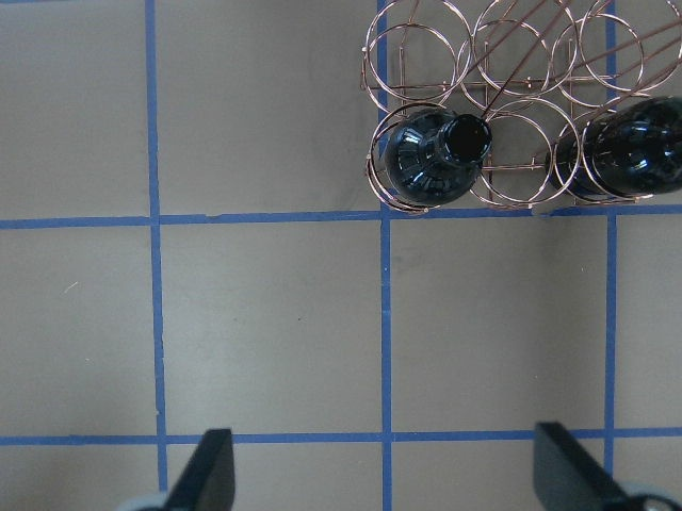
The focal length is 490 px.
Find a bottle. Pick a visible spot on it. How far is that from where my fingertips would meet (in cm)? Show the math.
Where the fingertips would meet: at (380, 437), depth ≈ 16.0 cm
Bottle: at (437, 149), depth ≈ 27.9 cm
Ahead = object depth - fingertip depth = 27.9 - 16.0 = 11.9 cm
Right of the fingertips ≈ 4.0 cm
Down from the fingertips ≈ -11.8 cm
Distance = √(ahead² + right² + down²) = √(11.9² + 4.0² + (-11.8)²) = 17.2 cm
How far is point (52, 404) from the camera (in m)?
0.54
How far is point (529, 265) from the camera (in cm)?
52.0
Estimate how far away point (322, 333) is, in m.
0.53
